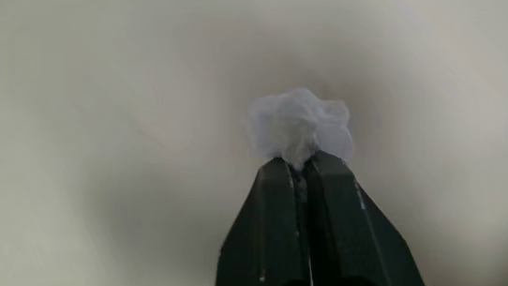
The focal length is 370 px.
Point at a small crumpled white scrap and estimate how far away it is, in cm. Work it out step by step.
Pixel: (298, 125)
Endpoints: (250, 134), (348, 123)
Size in the image = √((348 - 250)² + (134 - 123)²) = 99 px
Physical size ≈ 2.6 cm
Distance = focal length · physical size / size in the image = 370 · 2.6 / 99 = 9.7 cm
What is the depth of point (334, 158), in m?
0.084
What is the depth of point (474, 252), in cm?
12.0
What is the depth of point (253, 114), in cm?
10.0
